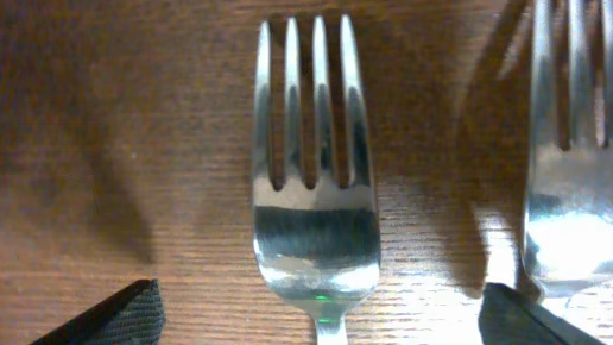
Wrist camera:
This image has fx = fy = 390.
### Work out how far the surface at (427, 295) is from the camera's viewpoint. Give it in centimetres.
Roughly 10.2 centimetres from the viewpoint.

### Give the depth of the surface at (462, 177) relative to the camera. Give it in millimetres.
Maybe 88 millimetres.

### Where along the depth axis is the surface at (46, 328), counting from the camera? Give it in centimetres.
The surface at (46, 328) sits about 12.3 centimetres away.

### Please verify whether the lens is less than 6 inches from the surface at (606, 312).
Yes.

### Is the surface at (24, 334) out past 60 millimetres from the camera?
Yes.

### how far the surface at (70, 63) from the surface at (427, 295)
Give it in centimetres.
It's about 10.5 centimetres.

